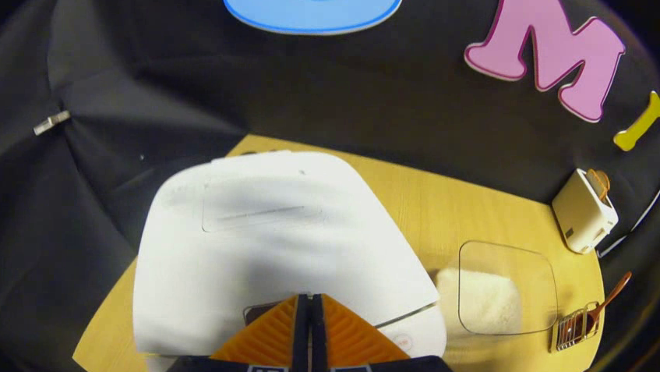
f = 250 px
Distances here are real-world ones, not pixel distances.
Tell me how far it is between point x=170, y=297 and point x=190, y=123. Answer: 54.3 centimeters
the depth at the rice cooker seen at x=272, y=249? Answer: 19.4 centimeters
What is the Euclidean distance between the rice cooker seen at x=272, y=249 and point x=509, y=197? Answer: 70.1 centimeters
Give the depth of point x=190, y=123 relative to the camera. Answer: 54.9 centimeters
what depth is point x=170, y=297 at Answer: 14.6 centimeters
